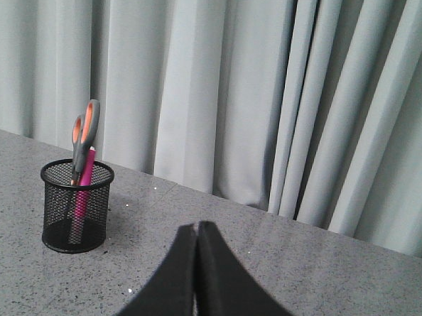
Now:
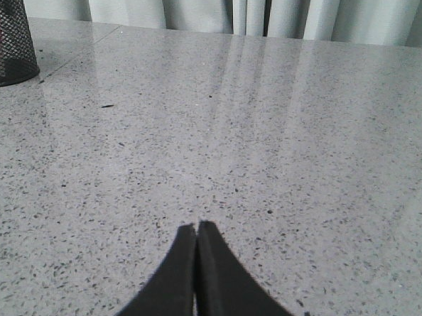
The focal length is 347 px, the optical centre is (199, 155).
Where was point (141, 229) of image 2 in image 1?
out of view
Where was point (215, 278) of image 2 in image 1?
on the gripper
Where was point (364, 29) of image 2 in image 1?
[386, 230]
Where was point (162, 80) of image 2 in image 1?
hidden
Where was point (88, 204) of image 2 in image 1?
out of view
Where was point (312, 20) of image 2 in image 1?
[339, 213]
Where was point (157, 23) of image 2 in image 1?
[205, 188]
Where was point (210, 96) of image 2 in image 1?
hidden
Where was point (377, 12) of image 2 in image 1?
[398, 220]
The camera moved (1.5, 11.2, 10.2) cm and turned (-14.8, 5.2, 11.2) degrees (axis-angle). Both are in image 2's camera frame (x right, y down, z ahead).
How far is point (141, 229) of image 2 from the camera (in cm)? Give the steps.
Match in image 1: out of view, so can't triangulate
Depth by eye ≈ 20.0 cm
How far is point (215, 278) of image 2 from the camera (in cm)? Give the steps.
Match in image 1: it moves with the camera, so can't triangulate
Depth by eye ≈ 8.0 cm
